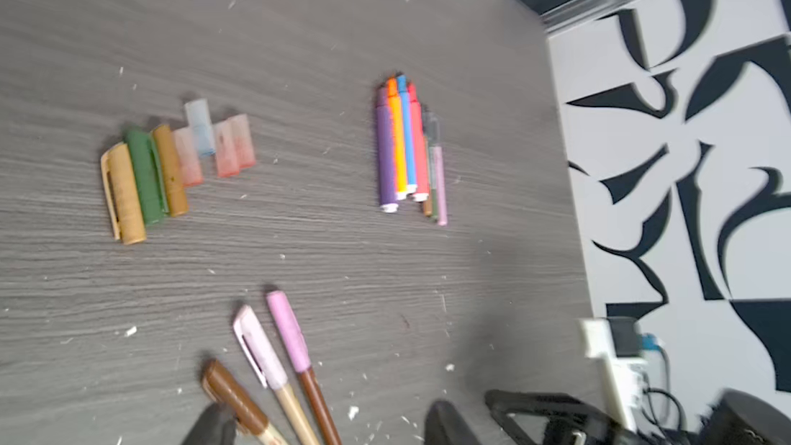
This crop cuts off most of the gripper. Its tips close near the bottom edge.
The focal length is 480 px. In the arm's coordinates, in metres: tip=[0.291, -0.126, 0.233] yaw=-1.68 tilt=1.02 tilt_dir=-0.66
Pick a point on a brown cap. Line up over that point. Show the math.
Brown cap: pixel (219, 384)
Spot straight below the gripper: (38, 379)
Error right in the picture ~ 0.101 m
Error up in the picture ~ -0.006 m
Picture right, in the arm's axes = (cos(yaw), sin(yaw)) = (cos(-1.68), sin(-1.68)) = (-0.109, -0.994)
Picture up, in the arm's axes = (-sin(yaw), cos(yaw)) = (0.994, -0.109)
Move = error right * picture right + error up * picture up = 0.101 * (-0.109, -0.994) + (-0.006) * (0.994, -0.109) = (-0.017, -0.100) m
Target = tip + move = (0.291, -0.126) + (-0.017, -0.100) = (0.274, -0.226) m
Distance to move = sqrt((-0.017)**2 + (-0.100)**2) = 0.101 m
Lined up before the move (within 0.02 m)? 0.101 >= 0.02, so no
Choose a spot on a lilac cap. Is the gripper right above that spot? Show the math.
Lilac cap: pixel (286, 322)
Spot straight below the gripper: (38, 379)
Error right in the picture ~ 0.154 m
Error up in the picture ~ 0.030 m
Picture right, in the arm's axes = (cos(yaw), sin(yaw)) = (cos(-1.68), sin(-1.68)) = (-0.109, -0.994)
Picture up, in the arm's axes = (-sin(yaw), cos(yaw)) = (0.994, -0.109)
Move = error right * picture right + error up * picture up = 0.154 * (-0.109, -0.994) + 0.030 * (0.994, -0.109) = (0.013, -0.156) m
Target = tip + move = (0.291, -0.126) + (0.013, -0.156) = (0.304, -0.282) m
Distance to move = sqrt(0.013**2 + (-0.156)**2) = 0.157 m
Lined up (within 0.02 m)? 0.157 >= 0.02, so no
